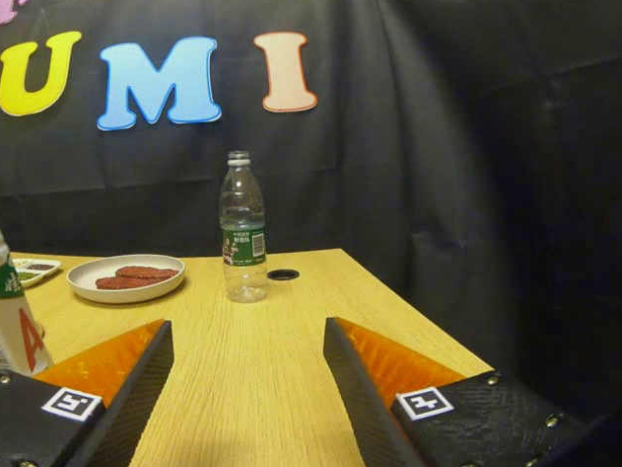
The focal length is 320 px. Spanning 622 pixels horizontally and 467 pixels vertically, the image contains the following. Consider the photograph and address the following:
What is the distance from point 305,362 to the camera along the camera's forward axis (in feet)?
0.921

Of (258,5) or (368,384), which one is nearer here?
(368,384)

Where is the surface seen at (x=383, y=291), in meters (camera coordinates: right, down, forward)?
(0.107, 0.097, 0.455)

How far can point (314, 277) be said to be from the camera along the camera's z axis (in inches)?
21.28

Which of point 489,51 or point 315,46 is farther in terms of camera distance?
point 315,46

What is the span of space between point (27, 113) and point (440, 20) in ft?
4.038

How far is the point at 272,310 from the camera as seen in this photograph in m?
0.407

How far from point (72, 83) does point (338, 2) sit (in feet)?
3.097

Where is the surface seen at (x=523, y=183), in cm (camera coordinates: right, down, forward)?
(42.2, -9.3, 52.4)

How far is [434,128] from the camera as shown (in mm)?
718

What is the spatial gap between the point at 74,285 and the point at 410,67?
93.8 centimetres

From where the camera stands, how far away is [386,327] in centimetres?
34.3

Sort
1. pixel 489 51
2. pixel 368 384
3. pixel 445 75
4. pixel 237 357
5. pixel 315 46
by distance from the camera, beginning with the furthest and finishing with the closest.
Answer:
pixel 315 46 > pixel 445 75 > pixel 489 51 > pixel 237 357 > pixel 368 384

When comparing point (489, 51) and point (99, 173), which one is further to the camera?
point (99, 173)

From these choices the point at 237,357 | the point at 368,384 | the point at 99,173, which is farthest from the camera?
the point at 99,173

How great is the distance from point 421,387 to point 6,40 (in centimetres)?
145.6

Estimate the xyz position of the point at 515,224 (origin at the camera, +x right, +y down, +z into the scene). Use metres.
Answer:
(0.423, -0.005, 0.570)

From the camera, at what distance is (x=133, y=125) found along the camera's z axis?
75.9 cm

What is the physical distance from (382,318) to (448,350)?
0.355 ft

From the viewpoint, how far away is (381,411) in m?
0.079

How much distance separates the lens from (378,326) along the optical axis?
0.346 metres

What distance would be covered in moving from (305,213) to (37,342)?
82.4 centimetres

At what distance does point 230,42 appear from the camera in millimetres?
793
